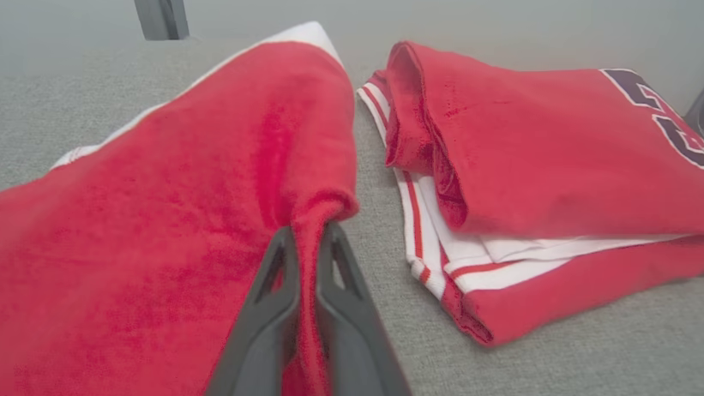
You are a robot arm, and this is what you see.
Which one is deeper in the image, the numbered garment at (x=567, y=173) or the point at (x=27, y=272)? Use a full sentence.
Between the point at (x=27, y=272) and the numbered garment at (x=567, y=173), the greater distance from the camera belongs to the numbered garment at (x=567, y=173).
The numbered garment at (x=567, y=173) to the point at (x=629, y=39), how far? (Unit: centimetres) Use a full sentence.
The segment joining the numbered garment at (x=567, y=173) and the point at (x=629, y=39) has a length of 68cm.
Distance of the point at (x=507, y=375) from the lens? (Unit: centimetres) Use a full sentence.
As far as I can tell, the point at (x=507, y=375) is 17cm from the camera.
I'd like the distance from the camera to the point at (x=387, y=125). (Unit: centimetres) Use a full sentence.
The depth at the point at (x=387, y=125) is 23cm.
